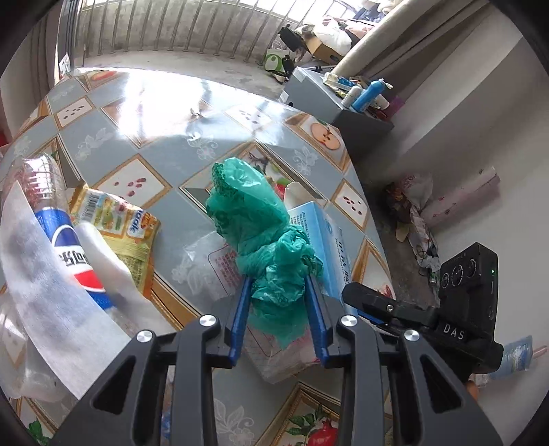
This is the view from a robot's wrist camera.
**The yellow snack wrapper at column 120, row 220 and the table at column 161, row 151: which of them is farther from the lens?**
The table

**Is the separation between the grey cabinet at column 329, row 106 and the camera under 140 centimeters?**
Yes

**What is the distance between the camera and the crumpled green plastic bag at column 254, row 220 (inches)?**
5.1 inches

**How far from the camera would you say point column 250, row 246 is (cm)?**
12.8 centimeters

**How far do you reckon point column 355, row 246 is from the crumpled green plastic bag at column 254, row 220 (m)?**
0.189 meters

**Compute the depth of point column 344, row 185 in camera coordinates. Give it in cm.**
31.7 centimeters

